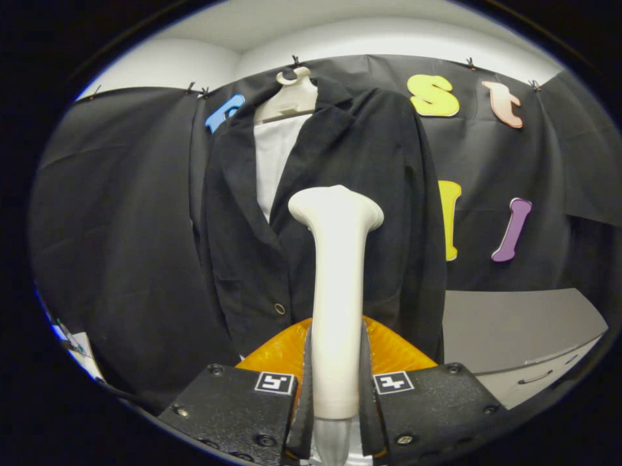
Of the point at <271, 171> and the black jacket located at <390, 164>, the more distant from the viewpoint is the point at <271, 171>.
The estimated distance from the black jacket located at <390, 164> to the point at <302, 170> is 11.5 cm.
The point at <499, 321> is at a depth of 24.5 cm.
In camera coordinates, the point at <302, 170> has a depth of 26.5 cm.
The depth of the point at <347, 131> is 24.8 cm.
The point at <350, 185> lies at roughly 25.9 cm from the camera.
